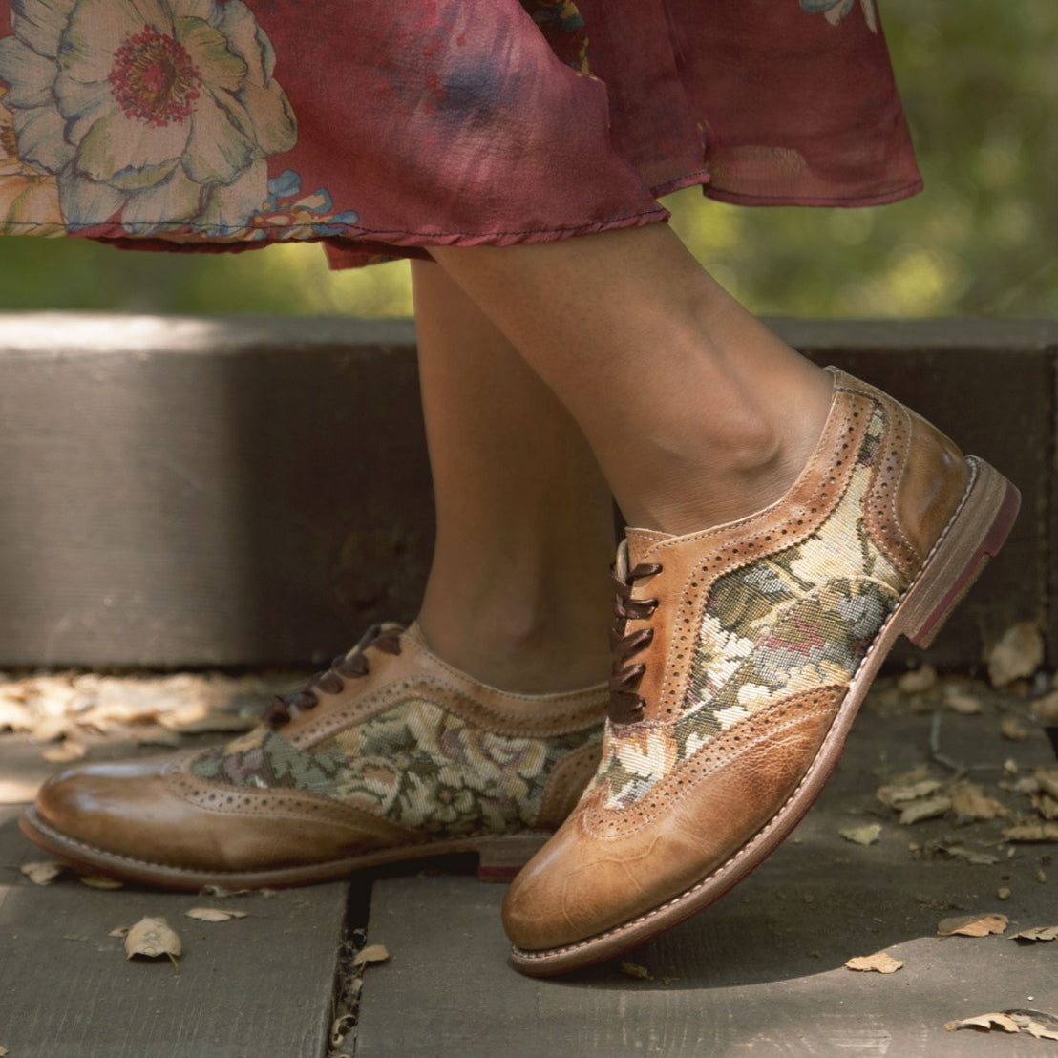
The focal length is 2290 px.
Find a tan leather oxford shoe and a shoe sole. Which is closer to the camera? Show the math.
Tan leather oxford shoe: at (753, 676), depth ≈ 85.6 cm
Shoe sole: at (162, 875), depth ≈ 96.3 cm
Compare the depths: 85.6 < 96.3
Closer to the camera: tan leather oxford shoe
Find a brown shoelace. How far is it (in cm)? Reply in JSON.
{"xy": [629, 645], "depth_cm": 87.5}
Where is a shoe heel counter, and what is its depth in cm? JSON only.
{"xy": [912, 488], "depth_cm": 87.1}
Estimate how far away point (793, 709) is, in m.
0.85
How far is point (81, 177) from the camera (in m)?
0.82
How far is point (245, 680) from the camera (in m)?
1.25
